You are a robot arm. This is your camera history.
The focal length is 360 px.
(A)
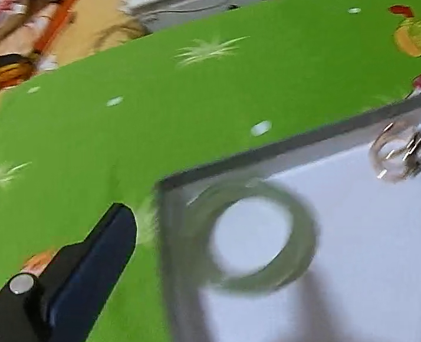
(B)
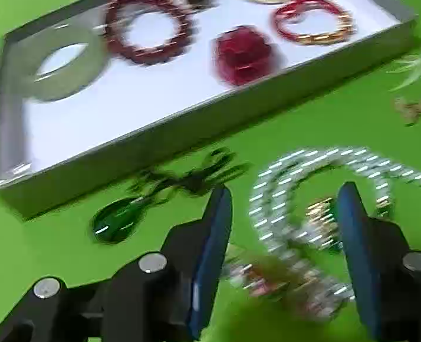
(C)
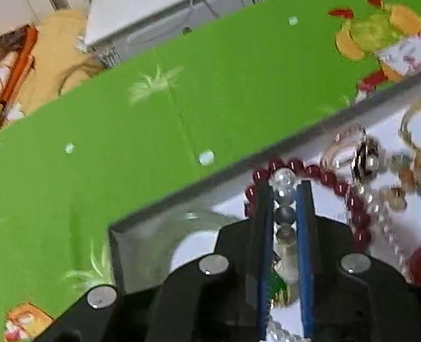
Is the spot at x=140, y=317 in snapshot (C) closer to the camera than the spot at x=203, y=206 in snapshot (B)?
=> yes
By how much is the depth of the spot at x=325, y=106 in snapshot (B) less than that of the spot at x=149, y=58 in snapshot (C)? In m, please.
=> 0.195 metres
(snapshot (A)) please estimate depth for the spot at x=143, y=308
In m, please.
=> about 0.223 metres
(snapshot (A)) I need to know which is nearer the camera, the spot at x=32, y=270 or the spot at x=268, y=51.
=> the spot at x=32, y=270
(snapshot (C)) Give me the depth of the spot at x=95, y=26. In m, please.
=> about 0.924 metres
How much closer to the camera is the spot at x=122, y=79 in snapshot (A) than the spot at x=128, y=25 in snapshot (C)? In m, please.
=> 0.480 metres
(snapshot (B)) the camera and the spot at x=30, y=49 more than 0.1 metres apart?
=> yes
